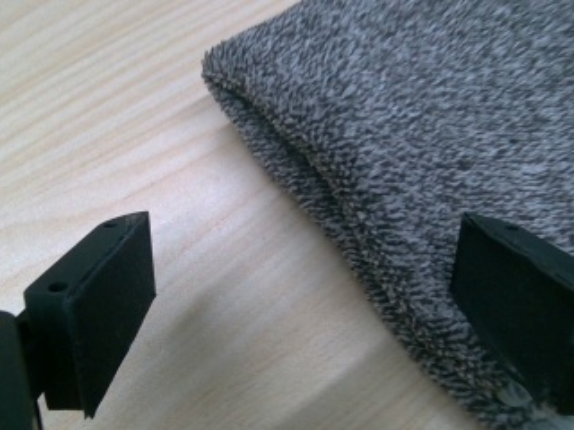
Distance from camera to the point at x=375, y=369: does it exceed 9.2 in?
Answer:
no
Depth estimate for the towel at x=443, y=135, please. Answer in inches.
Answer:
4.0 in
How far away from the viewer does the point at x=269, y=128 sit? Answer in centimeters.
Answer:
11.0 cm
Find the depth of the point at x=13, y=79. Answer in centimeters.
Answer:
15.2 cm
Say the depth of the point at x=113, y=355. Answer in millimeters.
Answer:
75 mm
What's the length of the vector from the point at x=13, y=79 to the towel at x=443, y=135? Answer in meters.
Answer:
0.163 m
